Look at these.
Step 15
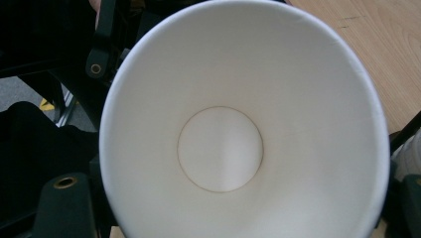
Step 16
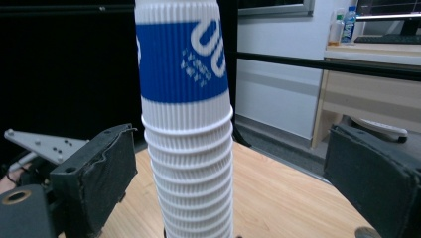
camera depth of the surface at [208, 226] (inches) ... 7.5
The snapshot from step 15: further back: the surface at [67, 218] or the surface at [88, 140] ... surface at [88, 140]
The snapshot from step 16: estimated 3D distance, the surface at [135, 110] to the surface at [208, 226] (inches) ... 54.9
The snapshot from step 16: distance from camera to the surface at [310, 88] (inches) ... 57.6
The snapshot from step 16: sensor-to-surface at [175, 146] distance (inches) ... 6.3
